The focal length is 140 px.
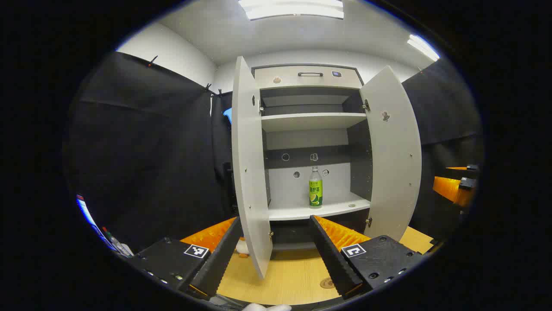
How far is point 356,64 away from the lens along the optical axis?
0.909 feet

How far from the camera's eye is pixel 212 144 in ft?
1.038

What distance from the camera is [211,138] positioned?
0.312 metres

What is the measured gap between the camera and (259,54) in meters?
0.302
